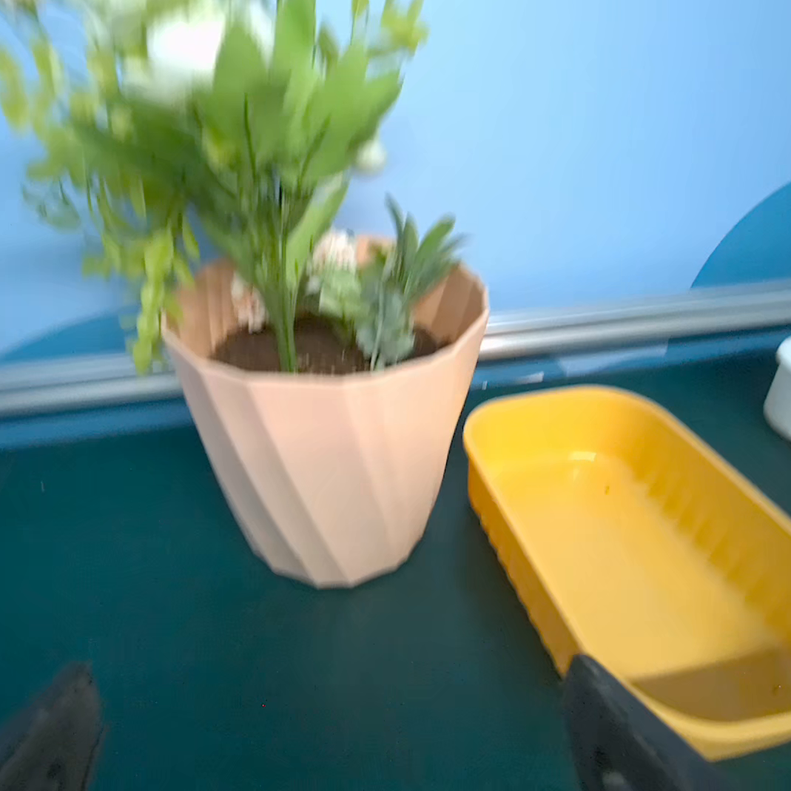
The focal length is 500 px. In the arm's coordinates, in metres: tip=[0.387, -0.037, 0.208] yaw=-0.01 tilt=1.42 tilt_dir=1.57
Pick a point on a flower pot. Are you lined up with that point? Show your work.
Flower pot: at (334, 456)
Spot straight below the gripper: below the image
Offset right in the image: about 0.000 m
Offset up in the image: about 0.139 m
Image right, in the arm's axes = (cos(yaw), sin(yaw)) = (cos(-0.01), sin(-0.01)) = (1.000, -0.010)
Image up, in the arm's axes = (-sin(yaw), cos(yaw)) = (0.010, 1.000)
Move = offset right * image right + offset up * image up = 0.000 * (1.000, -0.010) + 0.139 * (0.010, 1.000) = (0.001, 0.139) m
Target = tip + move = (0.387, -0.037) + (0.001, 0.139) = (0.388, 0.102) m
Distance to move = sqrt(0.001^2 + 0.139^2) = 0.139 m
Lined up (within 0.02 m)? 0.139 >= 0.02, so no
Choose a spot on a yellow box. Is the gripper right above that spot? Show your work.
Yellow box: at (649, 563)
Spot straight below the gripper: below the image
Offset right in the image: about 0.210 m
Offset up in the image: about 0.154 m
Image right, in the arm's axes = (cos(yaw), sin(yaw)) = (cos(-0.01), sin(-0.01)) = (1.000, -0.010)
Image up, in the arm's axes = (-sin(yaw), cos(yaw)) = (0.010, 1.000)
Move = offset right * image right + offset up * image up = 0.210 * (1.000, -0.010) + 0.154 * (0.010, 1.000) = (0.212, 0.152) m
Target = tip + move = (0.387, -0.037) + (0.212, 0.152) = (0.599, 0.115) m
Distance to move = sqrt(0.212^2 + 0.152^2) = 0.261 m
Lined up (within 0.02 m)? 0.261 >= 0.02, so no
